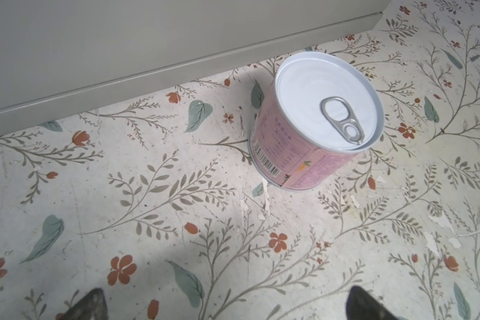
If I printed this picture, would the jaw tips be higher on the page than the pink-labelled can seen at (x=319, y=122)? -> no
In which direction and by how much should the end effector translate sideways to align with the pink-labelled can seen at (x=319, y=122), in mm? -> right: 59 mm
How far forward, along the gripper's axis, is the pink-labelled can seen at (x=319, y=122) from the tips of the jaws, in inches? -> 3.1 in
